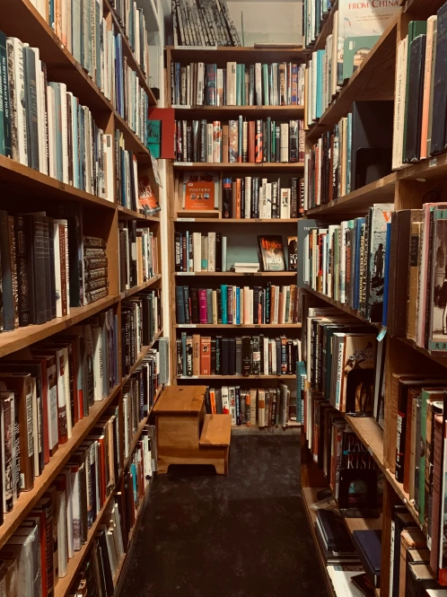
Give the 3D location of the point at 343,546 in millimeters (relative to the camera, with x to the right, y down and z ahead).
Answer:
(481, 995, 1828)

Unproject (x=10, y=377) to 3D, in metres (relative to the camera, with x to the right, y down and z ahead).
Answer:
(-0.47, 0.18, 1.03)

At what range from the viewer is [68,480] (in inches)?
52.3

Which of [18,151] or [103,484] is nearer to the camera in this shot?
[18,151]

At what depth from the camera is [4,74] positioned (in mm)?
956

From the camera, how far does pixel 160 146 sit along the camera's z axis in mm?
2787

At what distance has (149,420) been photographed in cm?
276

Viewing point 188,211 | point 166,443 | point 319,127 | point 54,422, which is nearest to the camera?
point 54,422

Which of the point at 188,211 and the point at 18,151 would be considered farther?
the point at 188,211

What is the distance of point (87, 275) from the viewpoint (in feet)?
5.05

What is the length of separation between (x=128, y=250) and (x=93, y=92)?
0.72 metres

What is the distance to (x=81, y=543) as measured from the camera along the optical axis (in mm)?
1396

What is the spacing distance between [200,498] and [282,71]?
8.93 ft

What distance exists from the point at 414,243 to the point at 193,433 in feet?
6.52

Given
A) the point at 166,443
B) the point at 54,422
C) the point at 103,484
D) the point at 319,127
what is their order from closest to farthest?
the point at 54,422
the point at 103,484
the point at 319,127
the point at 166,443

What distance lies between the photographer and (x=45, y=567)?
1.13 meters

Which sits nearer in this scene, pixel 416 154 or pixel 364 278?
pixel 416 154

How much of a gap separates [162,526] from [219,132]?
2.43 meters

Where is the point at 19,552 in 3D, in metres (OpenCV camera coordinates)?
(-0.44, 0.55, 0.99)

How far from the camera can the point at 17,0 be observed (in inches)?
38.5

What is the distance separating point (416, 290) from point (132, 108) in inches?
69.9

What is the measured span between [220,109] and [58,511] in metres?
2.69

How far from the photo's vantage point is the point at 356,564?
178 centimetres
